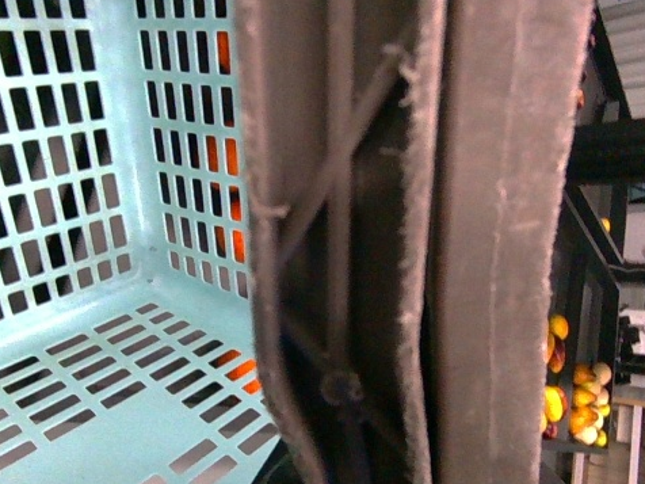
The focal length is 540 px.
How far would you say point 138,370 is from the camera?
12.04 inches

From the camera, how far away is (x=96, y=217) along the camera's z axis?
1.097 feet

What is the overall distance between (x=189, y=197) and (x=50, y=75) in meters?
0.095

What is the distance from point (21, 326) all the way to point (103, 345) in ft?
0.150

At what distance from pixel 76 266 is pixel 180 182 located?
0.081 m

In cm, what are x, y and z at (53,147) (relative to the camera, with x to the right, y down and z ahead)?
(-14.9, -5.2, 30.7)

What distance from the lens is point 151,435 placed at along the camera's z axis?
0.262 metres

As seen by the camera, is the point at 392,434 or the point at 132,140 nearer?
the point at 392,434

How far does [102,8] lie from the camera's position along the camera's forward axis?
12.02 inches

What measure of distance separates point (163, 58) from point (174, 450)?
0.209m

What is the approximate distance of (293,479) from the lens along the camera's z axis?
0.262 feet

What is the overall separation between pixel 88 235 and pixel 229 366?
0.121 m

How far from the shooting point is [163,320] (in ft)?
1.140

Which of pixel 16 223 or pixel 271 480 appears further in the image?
pixel 16 223

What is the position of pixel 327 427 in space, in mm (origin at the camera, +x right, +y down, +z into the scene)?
(1, 26, 75)

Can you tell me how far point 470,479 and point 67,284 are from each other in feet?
1.036

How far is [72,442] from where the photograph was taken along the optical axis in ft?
0.849

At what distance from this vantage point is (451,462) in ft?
0.238

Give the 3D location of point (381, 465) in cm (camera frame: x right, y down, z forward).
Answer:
(0.8, 3.2, 7.5)

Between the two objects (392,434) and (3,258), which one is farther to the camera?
(3,258)

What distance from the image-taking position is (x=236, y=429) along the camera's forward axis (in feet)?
0.860
